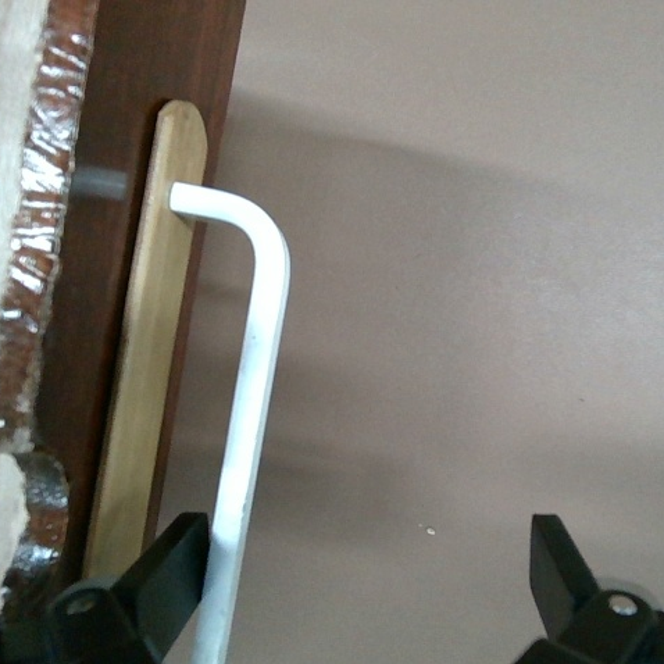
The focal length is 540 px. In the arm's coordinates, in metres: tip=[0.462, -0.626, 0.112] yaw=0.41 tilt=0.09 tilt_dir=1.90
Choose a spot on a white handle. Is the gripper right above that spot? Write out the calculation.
White handle: pixel (189, 200)
Going straight down, the gripper lands at: (385, 456)
Offset right in the image: about -0.045 m
Offset up in the image: about 0.099 m
Image right, in the arm's axes = (cos(yaw), sin(yaw)) = (cos(0.41), sin(0.41)) = (0.917, 0.399)
Image up, in the arm's axes = (-sin(yaw), cos(yaw)) = (-0.399, 0.917)
Move = offset right * image right + offset up * image up = -0.045 * (0.917, 0.399) + 0.099 * (-0.399, 0.917) = (-0.081, 0.073) m
New position = tip + move = (0.462, -0.626) + (-0.081, 0.073) = (0.381, -0.553) m
Length of the move = sqrt((-0.081)^2 + 0.073^2) = 0.109 m
Lined up (within 0.02 m)? 0.109 >= 0.02, so no
